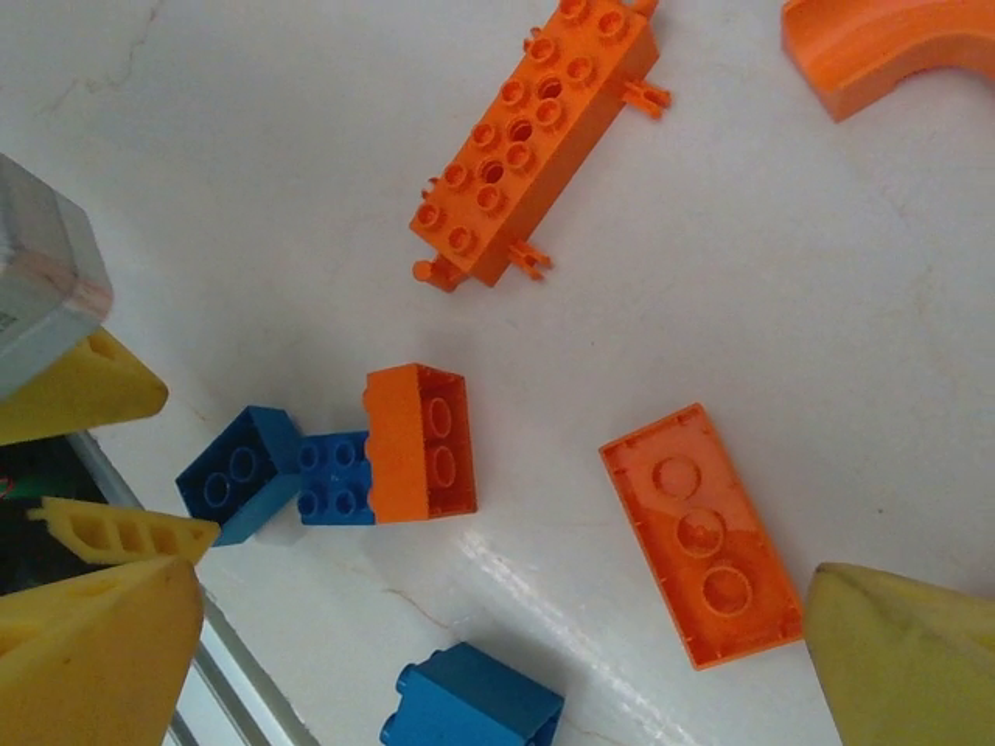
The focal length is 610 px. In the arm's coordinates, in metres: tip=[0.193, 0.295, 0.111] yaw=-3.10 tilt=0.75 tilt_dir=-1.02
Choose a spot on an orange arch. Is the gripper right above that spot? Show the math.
Orange arch: pixel (886, 48)
Spot straight below the gripper: (628, 542)
Gap right in the picture ≈ 0.073 m
Gap up in the picture ≈ 0.130 m
Picture right, in the arm's axes = (cos(yaw), sin(yaw)) = (cos(-3.10), sin(-3.10)) = (-0.999, -0.042)
Picture up, in the arm's axes = (-sin(yaw), cos(yaw)) = (0.042, -0.999)
Move = gap right * picture right + gap up * picture up = 0.073 * (-0.999, -0.042) + 0.130 * (0.042, -0.999) = (-0.067, -0.133) m
Target = tip + move = (0.193, 0.295) + (-0.067, -0.133) = (0.126, 0.162) m
Length of the move = sqrt((-0.067)^2 + (-0.133)^2) = 0.149 m
Lined up (within 0.02 m)? 0.149 >= 0.02, so no
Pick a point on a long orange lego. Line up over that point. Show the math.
Long orange lego: pixel (529, 139)
Spot straight below the gripper: (628, 542)
Gap right in the picture ≈ -0.027 m
Gap up in the picture ≈ 0.125 m
Picture right, in the arm's axes = (cos(yaw), sin(yaw)) = (cos(-3.10), sin(-3.10)) = (-0.999, -0.042)
Picture up, in the arm's axes = (-sin(yaw), cos(yaw)) = (0.042, -0.999)
Move = gap right * picture right + gap up * picture up = -0.027 * (-0.999, -0.042) + 0.125 * (0.042, -0.999) = (0.032, -0.124) m
Target = tip + move = (0.193, 0.295) + (0.032, -0.124) = (0.225, 0.171) m
Length of the move = sqrt(0.032^2 + (-0.124)^2) = 0.128 m
Lined up before moving (within 0.02 m)? 0.128 >= 0.02, so no
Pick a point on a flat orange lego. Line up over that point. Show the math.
Flat orange lego: pixel (705, 533)
Spot straight below the gripper: (628, 542)
Gap right in the picture ≈ 0.020 m
Gap up in the picture ≈ 0.003 m
Picture right, in the arm's axes = (cos(yaw), sin(yaw)) = (cos(-3.10), sin(-3.10)) = (-0.999, -0.042)
Picture up, in the arm's axes = (-sin(yaw), cos(yaw)) = (0.042, -0.999)
Move = gap right * picture right + gap up * picture up = 0.020 * (-0.999, -0.042) + 0.003 * (0.042, -0.999) = (-0.020, -0.004) m
Target = tip + move = (0.193, 0.295) + (-0.020, -0.004) = (0.173, 0.291) m
Length of the move = sqrt((-0.020)^2 + (-0.004)^2) = 0.02040 m
Lined up before moving (within 0.02 m)? 0.02040 >= 0.02, so no
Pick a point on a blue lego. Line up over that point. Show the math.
Blue lego: pixel (471, 700)
Spot straight below the gripper: (628, 542)
Gap right in the picture ≈ -0.043 m
Gap up in the picture ≈ -0.043 m
Picture right, in the arm's axes = (cos(yaw), sin(yaw)) = (cos(-3.10), sin(-3.10)) = (-0.999, -0.042)
Picture up, in the arm's axes = (-sin(yaw), cos(yaw)) = (0.042, -0.999)
Move = gap right * picture right + gap up * picture up = -0.043 * (-0.999, -0.042) + (-0.043) * (0.042, -0.999) = (0.041, 0.045) m
Target = tip + move = (0.193, 0.295) + (0.041, 0.045) = (0.234, 0.340) m
Length of the move = sqrt(0.041^2 + 0.045^2) = 0.061 m
Lined up before moving (within 0.02 m)? 0.061 >= 0.02, so no
